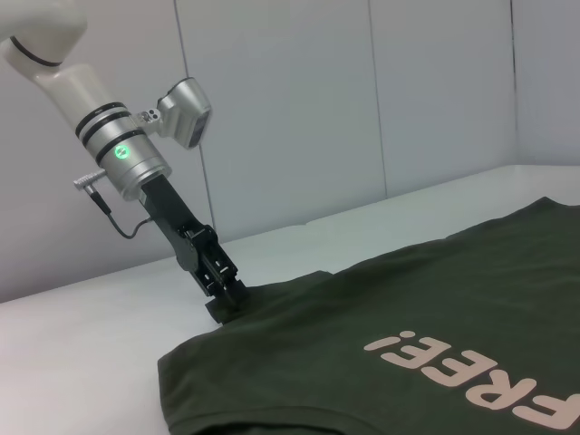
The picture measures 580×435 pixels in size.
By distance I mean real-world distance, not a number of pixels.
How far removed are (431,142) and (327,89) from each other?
28.6 centimetres

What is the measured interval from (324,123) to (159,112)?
0.47 meters

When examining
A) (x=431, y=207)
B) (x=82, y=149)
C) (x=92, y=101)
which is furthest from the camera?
(x=431, y=207)

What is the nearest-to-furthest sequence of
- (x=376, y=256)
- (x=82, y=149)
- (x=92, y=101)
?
(x=92, y=101) < (x=376, y=256) < (x=82, y=149)

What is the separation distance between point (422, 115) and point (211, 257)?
28.81 inches

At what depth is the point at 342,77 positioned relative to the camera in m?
1.05

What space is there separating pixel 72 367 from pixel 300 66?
674mm

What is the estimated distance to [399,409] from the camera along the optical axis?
0.37 m

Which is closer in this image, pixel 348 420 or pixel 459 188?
pixel 348 420

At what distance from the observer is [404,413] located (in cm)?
36.6

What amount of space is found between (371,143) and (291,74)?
0.22 meters

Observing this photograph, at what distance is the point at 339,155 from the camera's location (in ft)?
3.51

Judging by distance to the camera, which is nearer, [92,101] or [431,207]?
[92,101]

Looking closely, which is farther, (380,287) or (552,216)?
(552,216)

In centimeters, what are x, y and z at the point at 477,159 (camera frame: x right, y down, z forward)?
(41.4, -13.6, 125.7)

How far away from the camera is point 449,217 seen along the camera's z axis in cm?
89.2

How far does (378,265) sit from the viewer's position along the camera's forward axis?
2.167 feet

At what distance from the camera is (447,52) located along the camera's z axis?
1180mm

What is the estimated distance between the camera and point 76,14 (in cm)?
54.0

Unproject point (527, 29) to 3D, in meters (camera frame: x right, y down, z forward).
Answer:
(0.515, -0.422, 1.229)

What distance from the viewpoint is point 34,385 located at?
0.50 meters

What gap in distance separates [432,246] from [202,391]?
0.40 metres

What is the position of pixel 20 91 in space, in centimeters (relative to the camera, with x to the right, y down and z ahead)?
(-39.2, -18.2, 79.1)
